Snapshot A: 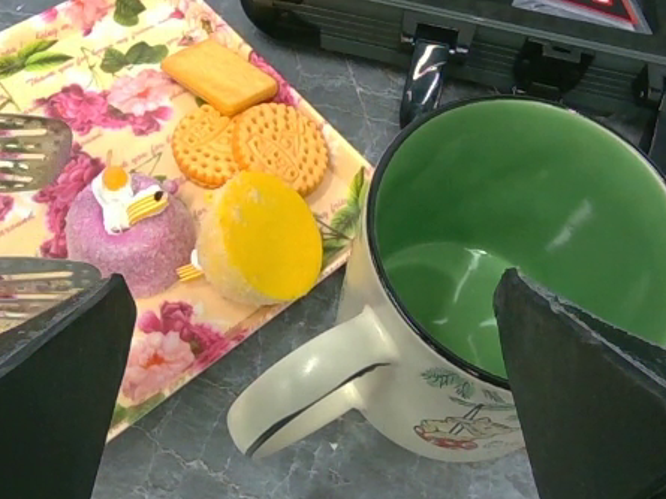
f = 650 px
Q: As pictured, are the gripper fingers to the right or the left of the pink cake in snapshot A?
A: right
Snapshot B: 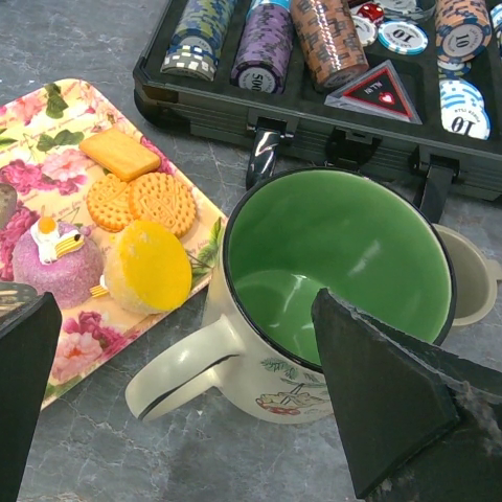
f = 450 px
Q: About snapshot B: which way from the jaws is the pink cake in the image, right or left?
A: left
